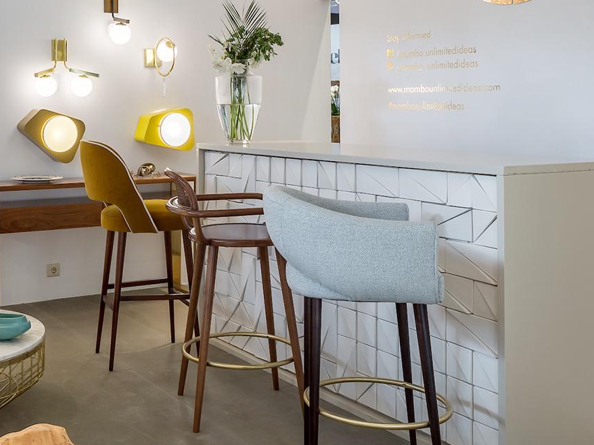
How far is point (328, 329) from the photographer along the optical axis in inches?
143

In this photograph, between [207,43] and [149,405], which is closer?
[149,405]

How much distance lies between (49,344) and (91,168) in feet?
3.67

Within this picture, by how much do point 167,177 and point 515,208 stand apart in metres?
2.06

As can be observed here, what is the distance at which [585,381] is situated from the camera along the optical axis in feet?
10.2

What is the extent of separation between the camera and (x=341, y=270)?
2504 mm

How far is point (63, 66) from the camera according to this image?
518 cm

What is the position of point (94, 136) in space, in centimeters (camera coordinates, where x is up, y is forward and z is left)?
(60, 539, 141)

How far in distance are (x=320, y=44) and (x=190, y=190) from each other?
3.43 metres

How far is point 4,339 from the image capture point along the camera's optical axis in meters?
3.12

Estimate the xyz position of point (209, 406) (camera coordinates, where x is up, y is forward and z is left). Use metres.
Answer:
(-0.80, 3.51, 0.39)

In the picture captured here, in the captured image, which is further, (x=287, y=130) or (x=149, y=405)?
(x=287, y=130)

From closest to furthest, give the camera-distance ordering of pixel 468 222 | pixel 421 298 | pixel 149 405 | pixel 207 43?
pixel 421 298 → pixel 468 222 → pixel 149 405 → pixel 207 43

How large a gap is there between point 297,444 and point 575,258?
1.23 metres

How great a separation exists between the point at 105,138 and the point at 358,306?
8.94 feet

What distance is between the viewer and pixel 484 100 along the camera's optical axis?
445 cm

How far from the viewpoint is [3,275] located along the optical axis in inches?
201

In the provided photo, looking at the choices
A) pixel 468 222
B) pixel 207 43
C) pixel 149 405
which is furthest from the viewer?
pixel 207 43

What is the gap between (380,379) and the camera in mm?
3075

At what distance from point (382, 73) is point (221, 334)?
2.30 m

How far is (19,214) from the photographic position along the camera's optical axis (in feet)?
15.6

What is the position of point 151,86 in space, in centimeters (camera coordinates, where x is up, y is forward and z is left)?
(98, 562, 104)

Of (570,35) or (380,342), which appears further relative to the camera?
(570,35)
